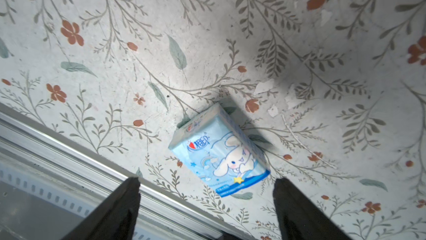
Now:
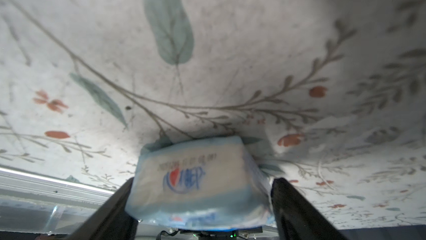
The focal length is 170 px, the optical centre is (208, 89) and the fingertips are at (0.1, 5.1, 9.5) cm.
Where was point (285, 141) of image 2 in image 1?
[249, 107]
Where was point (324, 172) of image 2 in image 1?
[301, 138]
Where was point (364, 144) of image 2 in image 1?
[300, 101]
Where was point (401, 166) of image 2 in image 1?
[354, 121]
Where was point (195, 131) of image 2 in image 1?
[199, 107]
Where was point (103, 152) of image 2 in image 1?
[157, 136]
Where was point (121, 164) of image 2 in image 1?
[166, 148]
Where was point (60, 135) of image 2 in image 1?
[139, 123]
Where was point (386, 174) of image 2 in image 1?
[355, 134]
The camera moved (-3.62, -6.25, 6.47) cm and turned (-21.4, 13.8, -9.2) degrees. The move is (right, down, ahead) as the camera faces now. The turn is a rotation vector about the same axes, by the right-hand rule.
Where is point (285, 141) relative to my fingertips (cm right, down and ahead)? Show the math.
Match in image 1: (249, 107)
Lens distortion: small
Corrected for the turn = (249, 107) rotated by (21.4, -13.8, 9.2) degrees = (209, 46)
Disparity in y = 46 - 141 = -95 px
Pixels from centre = 46 - 89 = -43 px
Depth = (focal length × move down - pixels from centre × move ahead) / disparity = (170 × (-6.25) - (-43) × 6.47) / (-95) = (-1062.5 - (-278.21)) / (-95) = -784.29 / (-95) = 8.3 cm
Right of the camera ≈ 3.7 cm
Down from the camera ≈ 2.3 cm
From the fingertips = (right, down, depth) - fingertips = (3.7, 2.3, 8.3) - (0.1, 5.1, 9.5) = (3.6, -2.8, -1.2) cm
If I closed now, would that point be between the fingertips? no
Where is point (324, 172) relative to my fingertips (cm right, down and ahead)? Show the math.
Match in image 1: (301, 138)
Lens distortion: small
Corrected for the turn = (301, 138) rotated by (21.4, -13.8, 9.2) degrees = (247, 81)
Disparity in y = 81 - 172 = -91 px
Pixels from centre = 81 - 89 = -8 px
Depth = (focal length × move down - pixels from centre × move ahead) / disparity = (170 × (-6.25) - (-8) × 6.47) / (-91) = (-1062.5 - (-51.76)) / (-91) = -1010.74 / (-91) = 11.1 cm
Right of the camera ≈ 7.6 cm
Down from the camera ≈ 5.0 cm
From the fingertips = (right, down, depth) - fingertips = (7.6, 5.0, 11.1) - (0.1, 5.1, 9.5) = (7.5, -0.1, 1.6) cm
If I closed now, would that point be between the fingertips? no
